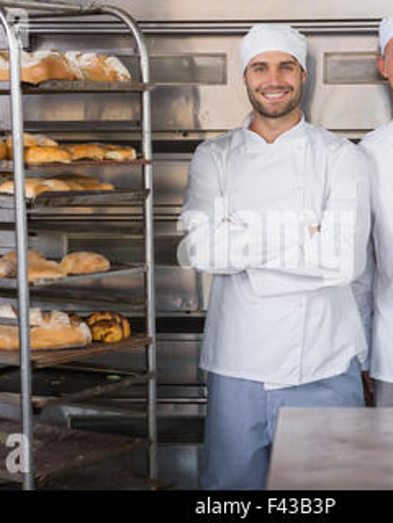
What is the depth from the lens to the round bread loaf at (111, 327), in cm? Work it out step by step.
Opposite edges: (88, 326), (130, 326)
Actual span across the line of sight ≈ 11.6 cm
Apparent span = 130 - 88 = 42 px
Focal length ≈ 950 px
Distance = focal length · actual span / apparent span = 950 · 11.6 / 42 = 262.4 cm
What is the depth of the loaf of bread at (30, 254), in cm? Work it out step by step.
Opposite edges: (2, 256), (45, 256)
Actual span across the line of sight ≈ 11.5 cm
Apparent span = 45 - 2 = 43 px
Distance = focal length · actual span / apparent span = 950 · 11.5 / 43 = 254.1 cm
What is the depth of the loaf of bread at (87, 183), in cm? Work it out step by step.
Opposite edges: (60, 177), (114, 187)
Actual span across the line of sight ≈ 14.7 cm
Apparent span = √((114 - 60)² + (187 - 177)²) = 55 px
Distance = focal length · actual span / apparent span = 950 · 14.7 / 55 = 253.9 cm
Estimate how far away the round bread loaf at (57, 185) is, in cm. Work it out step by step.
Opposite edges: (43, 184), (69, 185)
Actual span across the line of sight ≈ 6.5 cm
Apparent span = √((69 - 43)² + (185 - 184)²) = 26 px
Distance = focal length · actual span / apparent span = 950 · 6.5 / 26 = 237.5 cm
